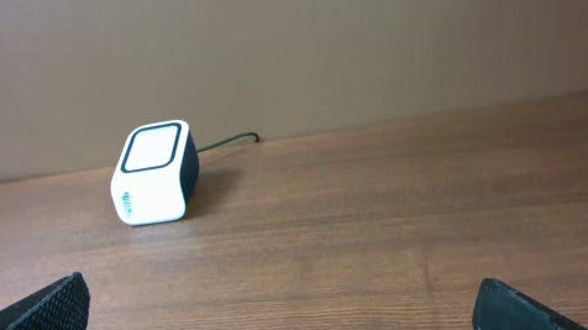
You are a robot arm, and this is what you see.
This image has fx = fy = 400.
Which is the more distant of point column 416, row 47 and point column 257, row 236?
Answer:
Of point column 416, row 47 and point column 257, row 236, the one farther from the camera is point column 416, row 47.
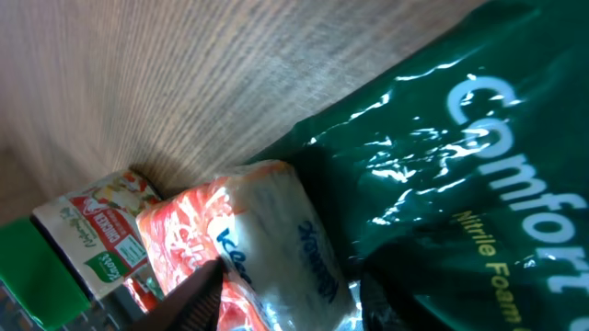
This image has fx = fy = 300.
Which is the more distant of point column 168, row 222 and point column 172, row 165?
Answer:
Of point column 168, row 222 and point column 172, row 165, the one farther from the camera is point column 172, row 165.
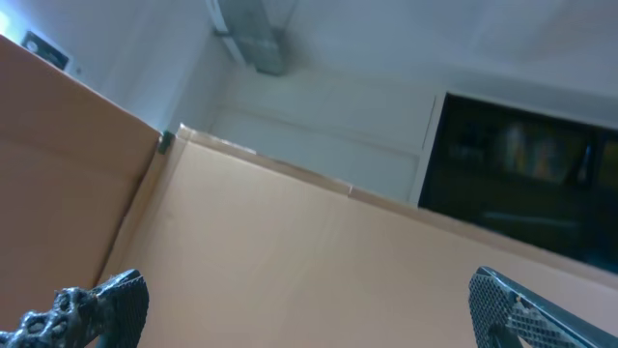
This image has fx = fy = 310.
Which is the more distant of point column 163, row 302 and point column 207, row 86?
Answer:
Of point column 163, row 302 and point column 207, row 86, the one farther from the camera is point column 207, row 86.
